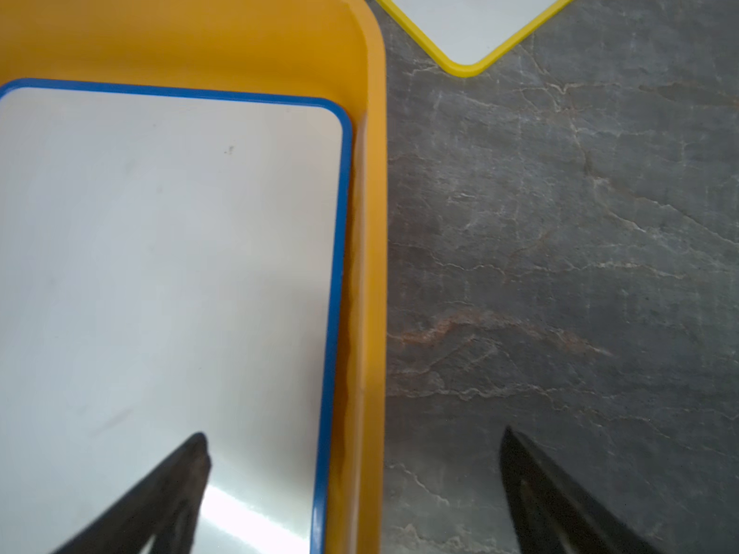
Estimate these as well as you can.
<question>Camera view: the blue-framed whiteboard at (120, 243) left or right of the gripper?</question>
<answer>left</answer>
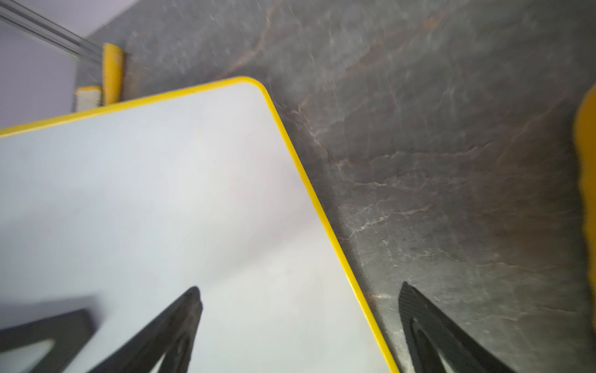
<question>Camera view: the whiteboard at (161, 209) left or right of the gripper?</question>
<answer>left</answer>
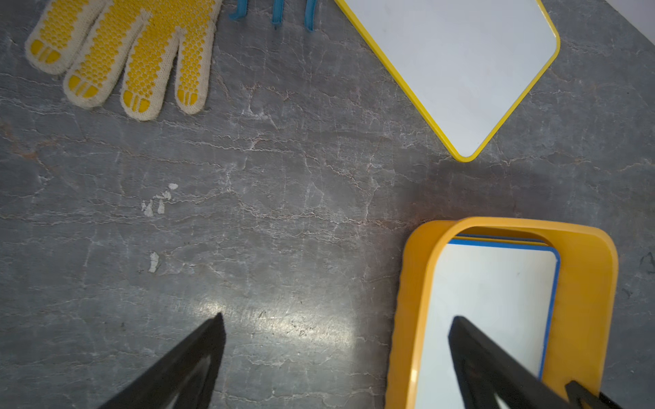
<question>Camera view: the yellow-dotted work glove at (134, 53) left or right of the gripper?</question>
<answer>left</answer>
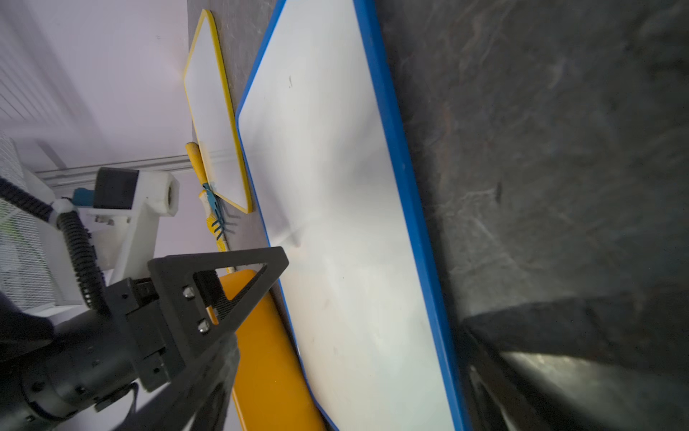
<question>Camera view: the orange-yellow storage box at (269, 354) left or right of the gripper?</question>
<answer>left</answer>
